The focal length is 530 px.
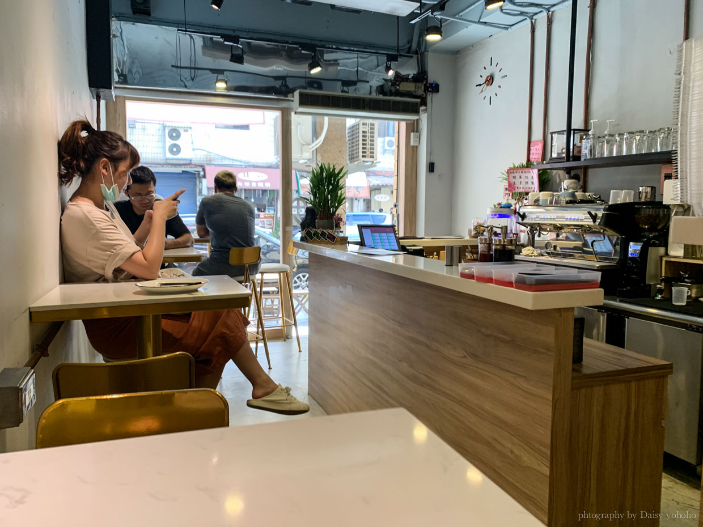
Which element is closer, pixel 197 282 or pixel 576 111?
pixel 197 282

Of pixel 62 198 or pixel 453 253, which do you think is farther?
pixel 62 198

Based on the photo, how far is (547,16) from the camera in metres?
4.85

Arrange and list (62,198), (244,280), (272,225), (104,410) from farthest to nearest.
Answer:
1. (272,225)
2. (244,280)
3. (62,198)
4. (104,410)

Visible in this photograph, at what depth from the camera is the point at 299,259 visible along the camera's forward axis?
6238 mm

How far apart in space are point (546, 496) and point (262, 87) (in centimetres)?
501

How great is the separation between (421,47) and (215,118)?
2.50 meters

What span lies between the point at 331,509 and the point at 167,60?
544 cm

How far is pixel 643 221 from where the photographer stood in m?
3.35

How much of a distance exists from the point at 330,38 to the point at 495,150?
2161 mm

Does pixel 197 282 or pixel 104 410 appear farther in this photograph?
pixel 197 282

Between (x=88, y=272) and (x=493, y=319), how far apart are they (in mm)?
1942

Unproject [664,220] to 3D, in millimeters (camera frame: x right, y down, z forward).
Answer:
(1942, -265, 3281)

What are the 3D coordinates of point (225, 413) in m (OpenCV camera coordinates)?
(-0.29, 0.35, 1.23)

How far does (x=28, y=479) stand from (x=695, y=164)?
169cm

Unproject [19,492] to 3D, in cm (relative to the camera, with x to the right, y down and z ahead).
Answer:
(-45, 31, 72)

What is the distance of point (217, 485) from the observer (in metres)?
0.74

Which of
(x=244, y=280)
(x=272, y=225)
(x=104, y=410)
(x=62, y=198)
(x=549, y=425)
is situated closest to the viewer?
(x=104, y=410)

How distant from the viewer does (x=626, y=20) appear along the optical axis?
407 centimetres

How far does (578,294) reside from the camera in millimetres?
1583

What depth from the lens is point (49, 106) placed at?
2225 mm

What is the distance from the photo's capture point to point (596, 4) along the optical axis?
4336mm

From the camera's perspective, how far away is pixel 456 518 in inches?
26.4
